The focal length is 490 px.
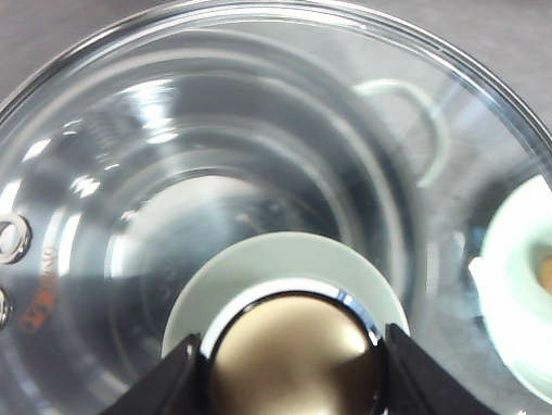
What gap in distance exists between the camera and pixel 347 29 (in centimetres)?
20.3

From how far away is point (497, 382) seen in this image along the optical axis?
15.36 inches

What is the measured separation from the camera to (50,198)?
0.690 ft

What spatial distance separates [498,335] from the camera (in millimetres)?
396

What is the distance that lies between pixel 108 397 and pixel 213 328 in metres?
0.161

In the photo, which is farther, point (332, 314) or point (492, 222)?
point (492, 222)

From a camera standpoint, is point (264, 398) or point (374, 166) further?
point (374, 166)

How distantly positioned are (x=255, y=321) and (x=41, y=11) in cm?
39.6

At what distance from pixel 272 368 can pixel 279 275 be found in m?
0.031

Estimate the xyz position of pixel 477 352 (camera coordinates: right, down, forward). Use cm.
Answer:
(16.5, 11.8, 39.2)

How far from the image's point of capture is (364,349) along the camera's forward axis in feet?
0.354

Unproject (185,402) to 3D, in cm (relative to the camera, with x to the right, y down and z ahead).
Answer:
(-1.8, 3.9, 9.9)

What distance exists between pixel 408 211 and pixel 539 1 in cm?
31.5

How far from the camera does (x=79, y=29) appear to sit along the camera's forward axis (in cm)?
41.0

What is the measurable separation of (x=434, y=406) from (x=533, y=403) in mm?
377

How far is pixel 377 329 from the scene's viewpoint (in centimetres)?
11.1

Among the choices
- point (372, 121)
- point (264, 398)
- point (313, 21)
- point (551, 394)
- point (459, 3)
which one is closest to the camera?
point (264, 398)

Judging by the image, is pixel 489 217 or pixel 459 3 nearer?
pixel 489 217

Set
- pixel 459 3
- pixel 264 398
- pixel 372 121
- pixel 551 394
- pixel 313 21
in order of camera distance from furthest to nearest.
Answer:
pixel 459 3 > pixel 551 394 > pixel 372 121 > pixel 313 21 > pixel 264 398

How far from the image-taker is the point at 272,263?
0.447ft

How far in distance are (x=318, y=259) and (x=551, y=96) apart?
40.0 cm

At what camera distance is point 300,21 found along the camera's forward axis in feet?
0.660

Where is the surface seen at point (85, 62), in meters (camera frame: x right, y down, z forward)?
(-0.070, -0.053, 0.187)
